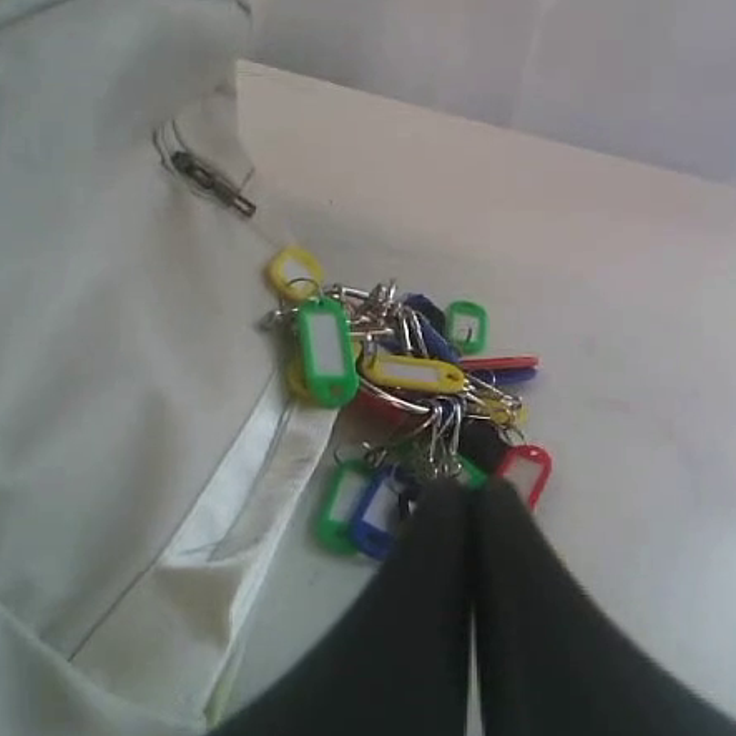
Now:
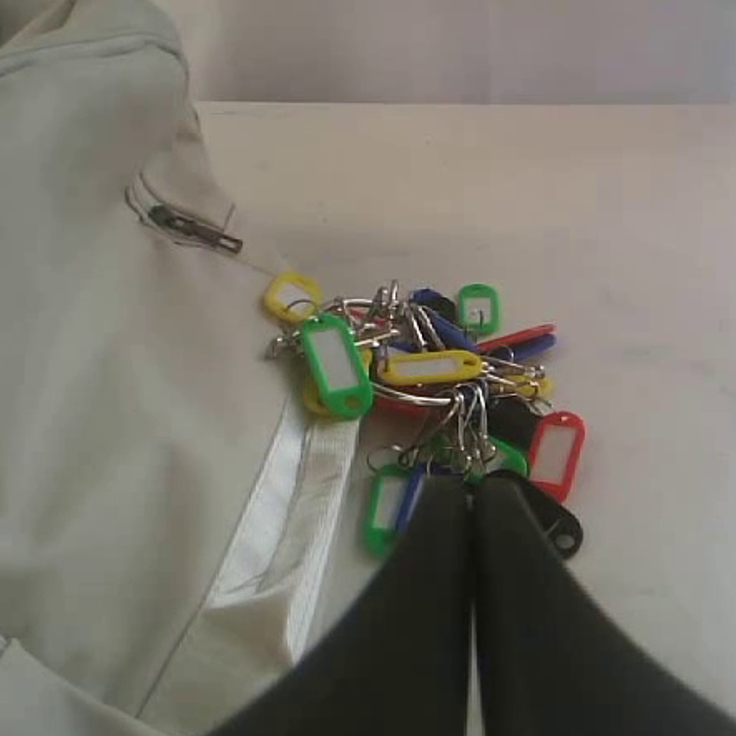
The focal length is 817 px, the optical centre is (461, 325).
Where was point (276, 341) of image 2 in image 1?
[274, 313]
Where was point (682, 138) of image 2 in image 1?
[686, 208]
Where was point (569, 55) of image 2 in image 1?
[595, 102]
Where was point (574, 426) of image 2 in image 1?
[541, 461]
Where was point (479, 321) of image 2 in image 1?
[466, 338]
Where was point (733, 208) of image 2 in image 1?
[723, 286]
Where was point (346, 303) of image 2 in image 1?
[344, 291]
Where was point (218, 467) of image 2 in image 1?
[196, 426]
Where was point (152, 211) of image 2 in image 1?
[174, 156]
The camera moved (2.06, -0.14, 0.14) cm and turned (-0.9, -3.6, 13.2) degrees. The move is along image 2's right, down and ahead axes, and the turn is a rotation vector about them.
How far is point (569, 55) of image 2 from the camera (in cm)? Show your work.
Same point in image 1: (595, 102)
Lens distortion: small
Corrected for the turn = (595, 102) rotated by (0.9, 3.6, -13.2) degrees = (592, 55)
Disparity in x = 592 - 569 = 23 px
Pixels from centre = 592 - 461 = 131 px
Depth = (focal length · move right - pixels from centre · move ahead) / disparity = (817 · 2.06 - 131 · 0.14) / 23 = (1683.02 - 18.34) / 23 = 1664.68 / 23 = 72.4 cm
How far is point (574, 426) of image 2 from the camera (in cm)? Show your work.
Same point in image 1: (541, 461)
Lens distortion: small
Corrected for the turn = (541, 461) rotated by (0.9, 3.6, -13.2) degrees = (620, 421)
Disparity in x = 620 - 574 = 46 px
Pixels from centre = 620 - 461 = 159 px
Depth = (focal length · move right - pixels from centre · move ahead) / disparity = (817 · 2.06 - 159 · 0.14) / 46 = (1683.02 - 22.26) / 46 = 1660.76 / 46 = 36.1 cm
